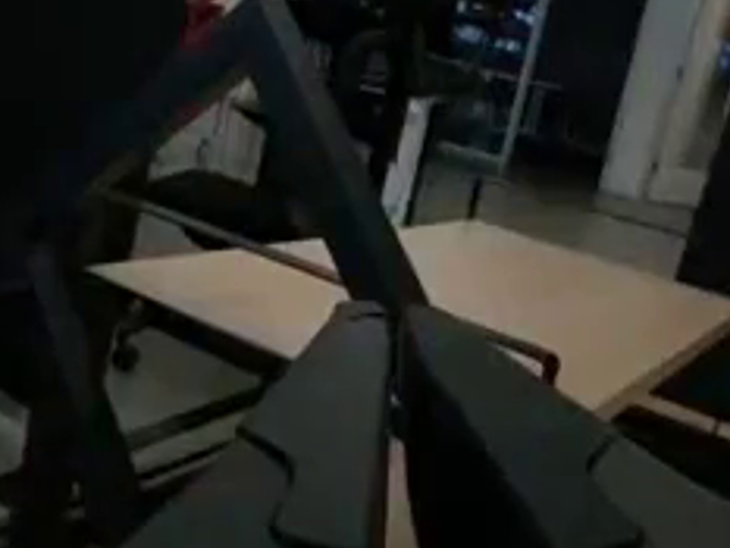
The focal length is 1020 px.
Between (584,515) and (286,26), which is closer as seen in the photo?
(584,515)

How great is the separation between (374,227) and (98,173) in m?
0.12

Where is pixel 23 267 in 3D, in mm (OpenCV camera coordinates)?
(-138, -3, 402)

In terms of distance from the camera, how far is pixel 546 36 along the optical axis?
4.41m

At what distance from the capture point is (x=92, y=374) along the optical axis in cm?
39.7

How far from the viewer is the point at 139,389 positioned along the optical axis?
15.40 inches

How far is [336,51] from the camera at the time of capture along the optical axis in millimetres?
3259

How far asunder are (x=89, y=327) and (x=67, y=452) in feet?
0.18

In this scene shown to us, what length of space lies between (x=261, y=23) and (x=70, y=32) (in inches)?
70.80

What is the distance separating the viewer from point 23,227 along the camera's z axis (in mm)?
399

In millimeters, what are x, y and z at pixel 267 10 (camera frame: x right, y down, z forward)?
(-32, -86, 325)

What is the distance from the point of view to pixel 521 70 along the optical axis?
444.9 cm

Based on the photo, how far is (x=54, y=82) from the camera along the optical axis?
2040mm

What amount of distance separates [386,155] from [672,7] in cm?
169.1

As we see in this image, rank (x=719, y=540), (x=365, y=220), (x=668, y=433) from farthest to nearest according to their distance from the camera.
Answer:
(x=668, y=433)
(x=365, y=220)
(x=719, y=540)

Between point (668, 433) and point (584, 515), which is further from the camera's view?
point (668, 433)

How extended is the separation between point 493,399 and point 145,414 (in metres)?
0.33

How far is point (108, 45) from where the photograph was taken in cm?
193.6

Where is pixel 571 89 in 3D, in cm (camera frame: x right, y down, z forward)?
(88.7, -80.6, 441.0)

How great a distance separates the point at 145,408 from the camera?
15.36 inches

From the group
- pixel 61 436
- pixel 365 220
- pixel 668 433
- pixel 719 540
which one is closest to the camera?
pixel 719 540

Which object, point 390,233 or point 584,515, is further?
point 390,233
